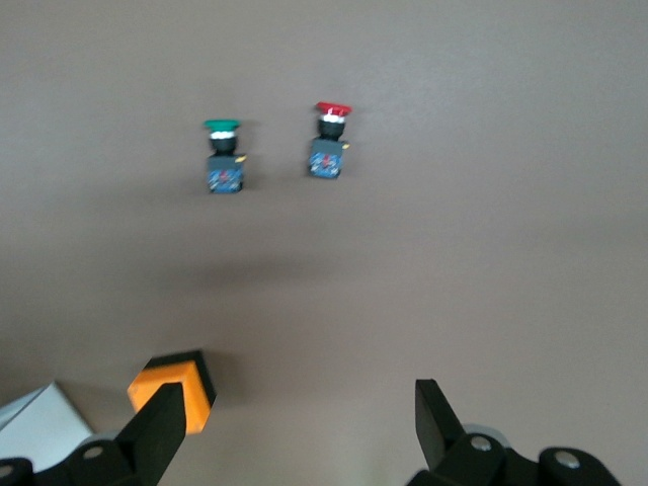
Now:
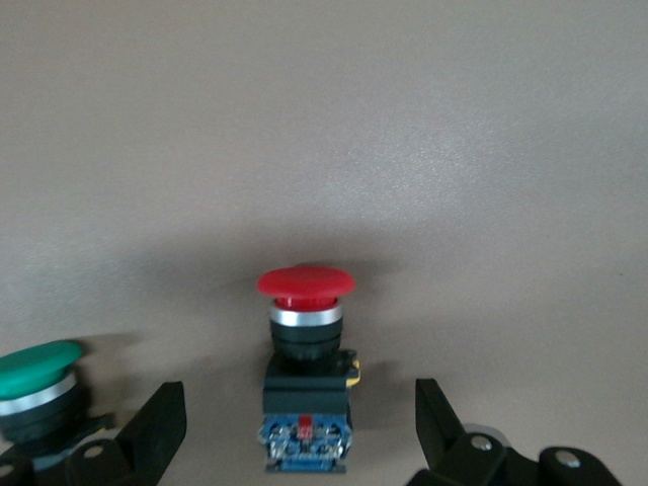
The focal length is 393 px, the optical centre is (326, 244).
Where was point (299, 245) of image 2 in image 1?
[336, 92]
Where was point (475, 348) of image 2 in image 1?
[399, 148]
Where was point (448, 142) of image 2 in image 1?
[404, 58]
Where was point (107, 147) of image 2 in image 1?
[261, 34]
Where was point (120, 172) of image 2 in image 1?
[265, 46]
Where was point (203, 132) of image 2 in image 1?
[303, 34]
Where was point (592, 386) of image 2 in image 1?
[442, 172]
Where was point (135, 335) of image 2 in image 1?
[261, 120]
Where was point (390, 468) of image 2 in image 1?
[356, 193]
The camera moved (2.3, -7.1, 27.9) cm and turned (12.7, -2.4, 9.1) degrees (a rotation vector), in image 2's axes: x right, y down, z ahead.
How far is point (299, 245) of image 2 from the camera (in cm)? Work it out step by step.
Same point in image 1: (336, 92)
Lens distortion: small
Without the rotation = (336, 92) rotated by (-12.7, 2.4, -9.1) degrees = (335, 184)
Disparity in y = 184 - 245 = -61 px
Pixels from centre = 184 - 244 = -60 px
Depth = (focal length · move down - pixels from centre · move ahead) / disparity = (393 · (-7.1) - (-60) · 27.9) / (-61) = (-2790.3 - (-1674)) / (-61) = -1116.3 / (-61) = 18.3 cm
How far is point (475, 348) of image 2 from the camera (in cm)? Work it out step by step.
Same point in image 1: (399, 148)
Lens distortion: small
Without the rotation = (399, 148) rotated by (-12.7, 2.4, -9.1) degrees = (405, 225)
Disparity in y = 225 - 348 = -123 px
Pixels from centre = 225 - 244 = -19 px
Depth = (focal length · move down - pixels from centre · move ahead) / disparity = (393 · (-7.1) - (-19) · 27.9) / (-123) = (-2790.3 - (-530.1)) / (-123) = -2260.2 / (-123) = 18.4 cm
